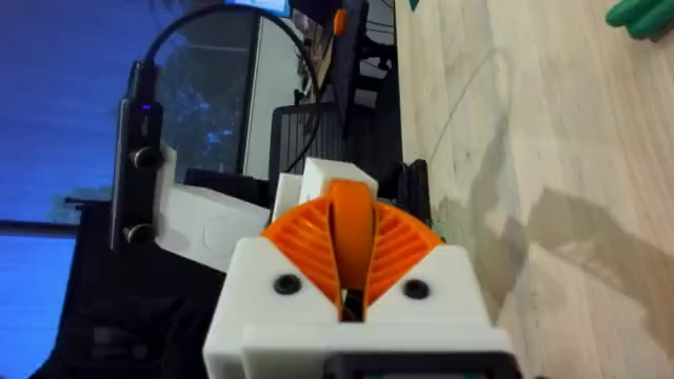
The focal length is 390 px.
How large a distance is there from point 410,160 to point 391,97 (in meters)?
1.425

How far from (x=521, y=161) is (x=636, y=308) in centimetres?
13.4

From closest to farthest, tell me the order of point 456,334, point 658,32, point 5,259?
1. point 456,334
2. point 658,32
3. point 5,259

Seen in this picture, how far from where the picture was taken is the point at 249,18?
2.991 metres

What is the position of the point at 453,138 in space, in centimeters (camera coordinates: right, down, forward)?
(12.2, -5.1, 42.2)

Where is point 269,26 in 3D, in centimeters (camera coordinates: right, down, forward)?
(-57.7, -126.0, 306.7)

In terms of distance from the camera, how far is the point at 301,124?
2.084m

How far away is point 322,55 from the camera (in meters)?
2.040

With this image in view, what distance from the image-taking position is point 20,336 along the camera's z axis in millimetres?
1836

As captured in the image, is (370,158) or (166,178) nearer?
(166,178)

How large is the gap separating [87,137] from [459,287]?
2607mm

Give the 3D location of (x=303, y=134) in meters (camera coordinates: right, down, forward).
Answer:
(-0.201, -0.270, 2.055)

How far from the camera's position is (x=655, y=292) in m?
0.203

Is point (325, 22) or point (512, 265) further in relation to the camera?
point (325, 22)

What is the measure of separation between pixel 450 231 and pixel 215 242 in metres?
0.240

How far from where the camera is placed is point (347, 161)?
77.61 inches

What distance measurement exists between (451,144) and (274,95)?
2.535 meters

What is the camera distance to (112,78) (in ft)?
7.826

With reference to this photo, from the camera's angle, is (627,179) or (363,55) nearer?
(627,179)

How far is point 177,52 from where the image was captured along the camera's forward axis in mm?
2718

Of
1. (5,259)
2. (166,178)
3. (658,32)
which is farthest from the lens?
(5,259)

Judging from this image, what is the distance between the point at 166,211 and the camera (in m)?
0.307

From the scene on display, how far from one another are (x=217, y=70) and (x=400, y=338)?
2.947 meters
